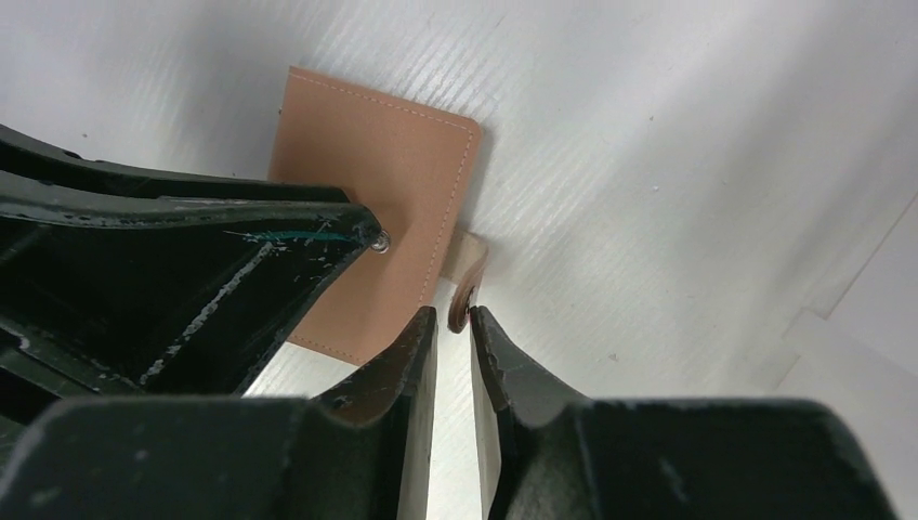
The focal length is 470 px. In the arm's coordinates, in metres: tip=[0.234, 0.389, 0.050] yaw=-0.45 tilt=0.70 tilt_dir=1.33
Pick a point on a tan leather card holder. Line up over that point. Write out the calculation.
Tan leather card holder: at (365, 141)
Spot straight below the gripper: (465, 290)
Error right in the picture ≈ -0.037 m
Error up in the picture ≈ 0.054 m
Picture right, in the arm's axes = (cos(yaw), sin(yaw)) = (cos(-0.45), sin(-0.45)) = (0.900, -0.435)
Picture up, in the arm's axes = (-sin(yaw), cos(yaw)) = (0.435, 0.900)
Move = error right · picture right + error up · picture up = -0.037 · (0.900, -0.435) + 0.054 · (0.435, 0.900) = (-0.010, 0.065) m
Goal = tip + move = (0.234, 0.389) + (-0.010, 0.065) = (0.224, 0.454) m
Distance to move = √((-0.010)² + 0.065²) = 0.066 m
Lined up before the move (within 0.02 m)? 0.066 ≥ 0.02, so no
